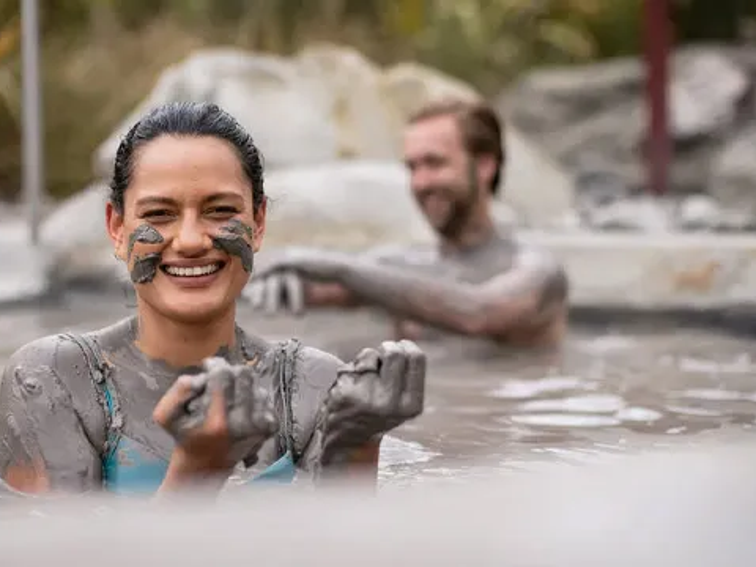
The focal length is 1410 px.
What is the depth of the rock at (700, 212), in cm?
688.3
